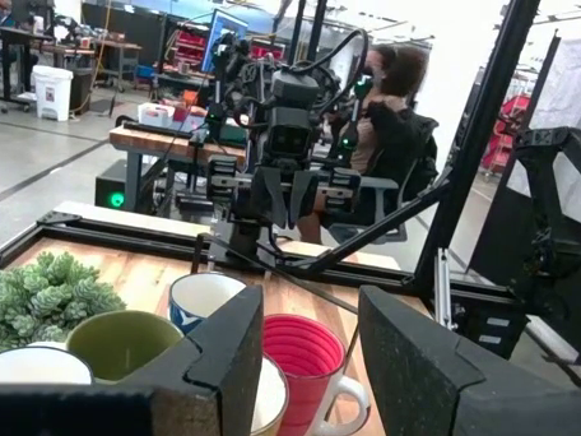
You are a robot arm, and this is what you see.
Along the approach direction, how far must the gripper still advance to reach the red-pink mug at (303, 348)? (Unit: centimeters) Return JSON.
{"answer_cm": 23}
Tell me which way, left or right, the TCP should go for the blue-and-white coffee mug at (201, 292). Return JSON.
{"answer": "left"}
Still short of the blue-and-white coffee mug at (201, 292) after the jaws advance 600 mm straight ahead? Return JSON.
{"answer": false}
